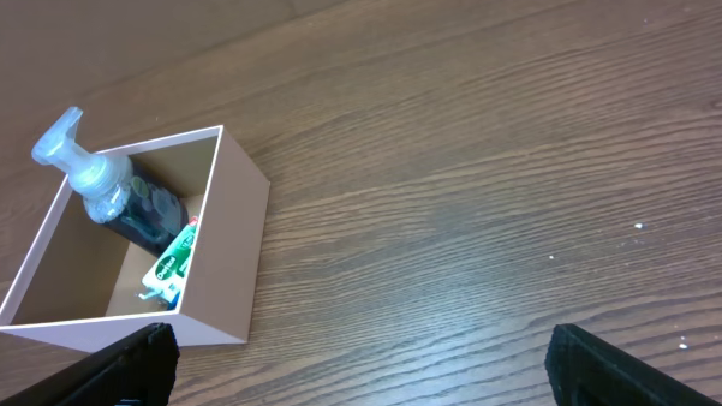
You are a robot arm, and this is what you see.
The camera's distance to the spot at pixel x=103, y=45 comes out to 63.8 centimeters.
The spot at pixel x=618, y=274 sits 31.4 centimeters from the camera.
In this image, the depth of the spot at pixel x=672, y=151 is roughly 35.5 centimeters.
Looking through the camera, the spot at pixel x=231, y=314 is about 34.5 centimeters away.
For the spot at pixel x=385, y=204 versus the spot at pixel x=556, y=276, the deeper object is the spot at pixel x=385, y=204.
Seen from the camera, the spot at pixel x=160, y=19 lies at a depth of 61.3 centimeters.
